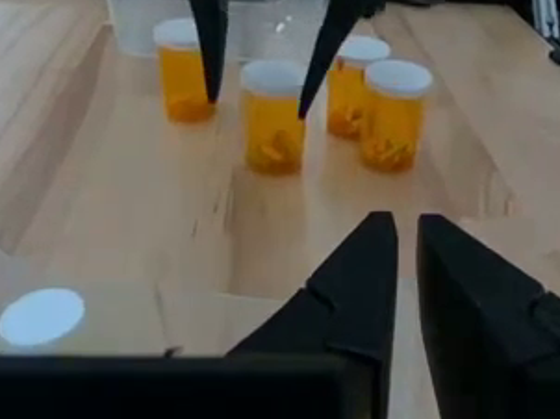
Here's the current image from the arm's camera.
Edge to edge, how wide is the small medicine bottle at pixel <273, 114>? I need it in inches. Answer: Edge to edge, the small medicine bottle at pixel <273, 114> spans 1.4 inches.
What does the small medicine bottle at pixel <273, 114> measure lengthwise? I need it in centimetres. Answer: The estimated length of the small medicine bottle at pixel <273, 114> is 7.5 centimetres.
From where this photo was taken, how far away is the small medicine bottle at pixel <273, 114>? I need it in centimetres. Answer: The camera is separated from the small medicine bottle at pixel <273, 114> by 38.0 centimetres.
